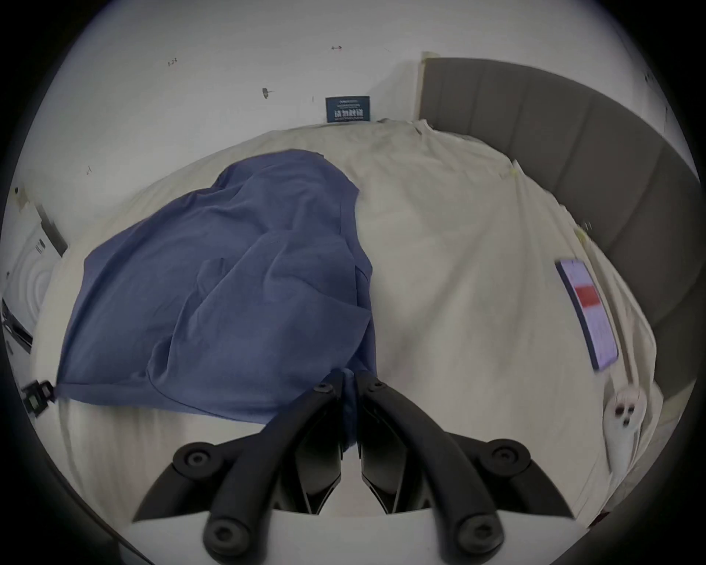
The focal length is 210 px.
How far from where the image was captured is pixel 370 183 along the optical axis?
290mm

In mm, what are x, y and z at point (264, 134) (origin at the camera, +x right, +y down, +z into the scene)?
(-334, -561, 614)

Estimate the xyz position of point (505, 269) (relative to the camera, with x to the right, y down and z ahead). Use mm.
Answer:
(165, -15, 188)

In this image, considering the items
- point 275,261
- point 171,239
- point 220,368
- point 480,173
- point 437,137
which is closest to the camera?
point 220,368

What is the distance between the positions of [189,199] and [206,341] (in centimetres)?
26.8

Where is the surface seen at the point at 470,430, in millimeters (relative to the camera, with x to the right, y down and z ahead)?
(86, 108, 112)

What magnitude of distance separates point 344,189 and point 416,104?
0.756 metres

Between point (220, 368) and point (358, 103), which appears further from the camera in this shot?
point (358, 103)

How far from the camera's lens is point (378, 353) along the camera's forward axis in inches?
5.93

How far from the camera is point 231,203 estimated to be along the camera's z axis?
0.248 meters

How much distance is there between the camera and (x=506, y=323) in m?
0.156

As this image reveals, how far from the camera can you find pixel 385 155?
361 mm

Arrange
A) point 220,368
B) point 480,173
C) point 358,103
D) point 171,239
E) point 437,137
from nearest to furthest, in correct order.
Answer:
1. point 220,368
2. point 171,239
3. point 480,173
4. point 437,137
5. point 358,103

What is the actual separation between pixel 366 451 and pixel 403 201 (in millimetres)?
266

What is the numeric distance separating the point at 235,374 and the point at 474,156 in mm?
560

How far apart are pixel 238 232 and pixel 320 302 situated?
150 mm

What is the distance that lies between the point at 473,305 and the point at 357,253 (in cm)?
11.8

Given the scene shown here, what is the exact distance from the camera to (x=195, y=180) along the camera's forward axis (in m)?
0.388

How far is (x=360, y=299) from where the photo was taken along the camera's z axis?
6.43 inches

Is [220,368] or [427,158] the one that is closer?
[220,368]

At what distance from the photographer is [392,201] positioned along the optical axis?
25.9 centimetres

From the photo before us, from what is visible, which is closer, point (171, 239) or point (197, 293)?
point (197, 293)

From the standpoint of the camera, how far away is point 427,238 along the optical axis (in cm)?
21.6
